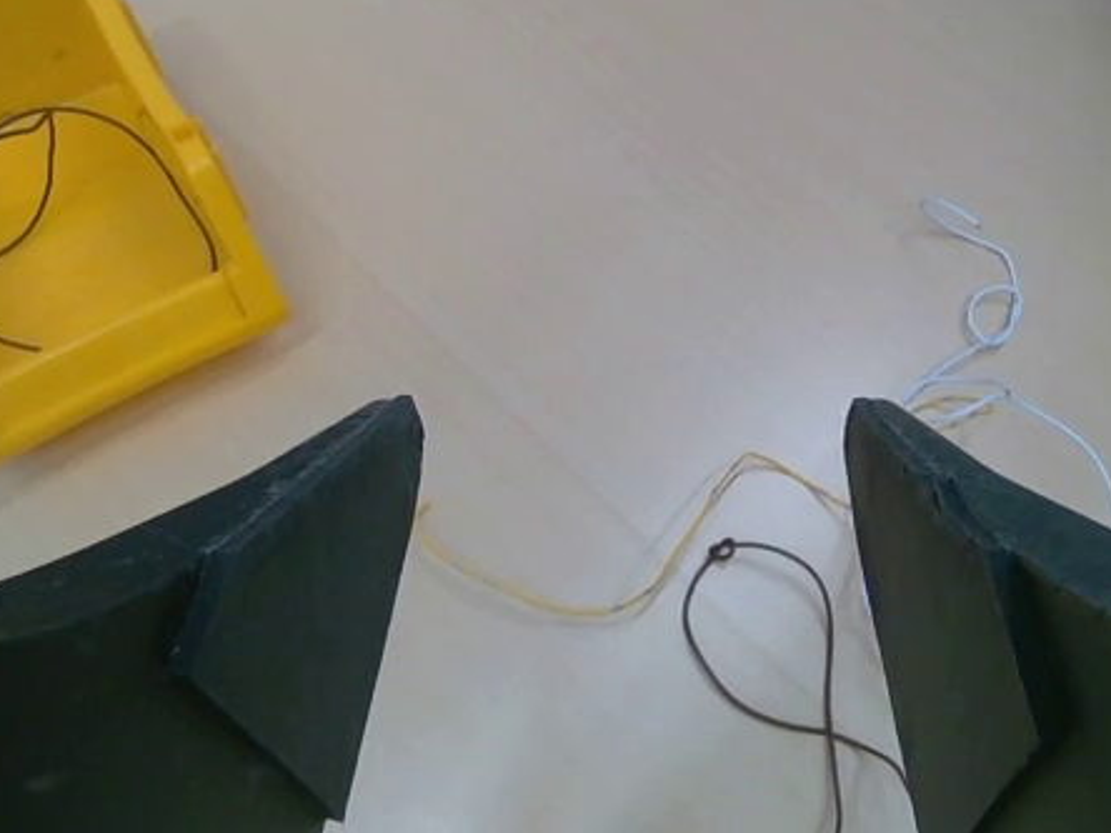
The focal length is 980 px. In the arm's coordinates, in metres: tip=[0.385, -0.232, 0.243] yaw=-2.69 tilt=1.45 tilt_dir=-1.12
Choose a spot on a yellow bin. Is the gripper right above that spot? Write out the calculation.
Yellow bin: pixel (66, 256)
Spot straight below the gripper: (611, 700)
Gap right in the image ≈ -0.230 m
Gap up in the image ≈ 0.166 m
Image right, in the arm's axes = (cos(yaw), sin(yaw)) = (cos(-2.69), sin(-2.69)) = (-0.900, -0.436)
Image up, in the arm's axes = (-sin(yaw), cos(yaw)) = (0.436, -0.900)
Move = gap right · image right + gap up · image up = -0.230 · (-0.900, -0.436) + 0.166 · (0.436, -0.900) = (0.279, -0.049) m
Goal = tip + move = (0.385, -0.232) + (0.279, -0.049) = (0.664, -0.281) m
Length of the move = √(0.279² + (-0.049)²) = 0.283 m
Lined up (within 0.02 m)? 0.283 ≥ 0.02, so no
